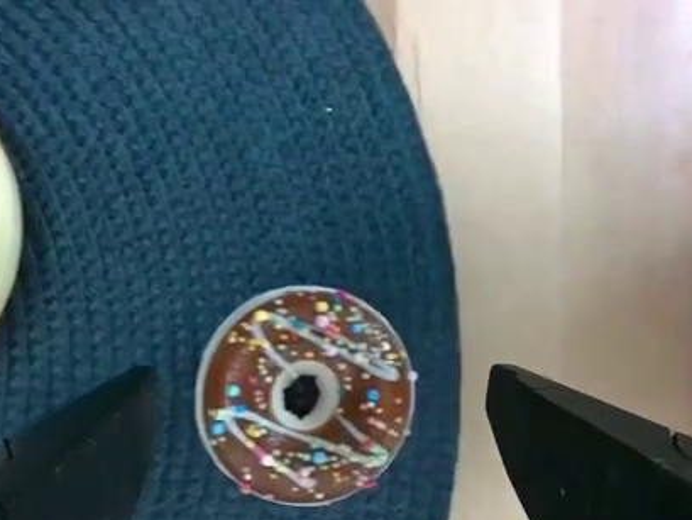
What lateral correction lines the TCP up with the brown donut @ column 307, row 373? A rough figure will do.
5 mm to the left
how much further forward from fingertips to the brown donut @ column 307, row 373
A rough figure will do.
10 mm
